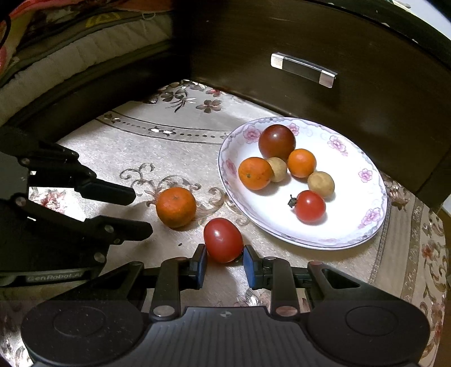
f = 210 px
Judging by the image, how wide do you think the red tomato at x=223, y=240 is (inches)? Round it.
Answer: About 1 in.
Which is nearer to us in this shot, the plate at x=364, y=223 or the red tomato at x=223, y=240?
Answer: The red tomato.
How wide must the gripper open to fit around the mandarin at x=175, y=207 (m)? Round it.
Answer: About 0.03 m.
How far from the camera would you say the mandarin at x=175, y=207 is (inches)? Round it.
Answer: About 6 in.
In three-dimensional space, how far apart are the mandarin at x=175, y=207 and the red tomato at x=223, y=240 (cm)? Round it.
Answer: About 5 cm.
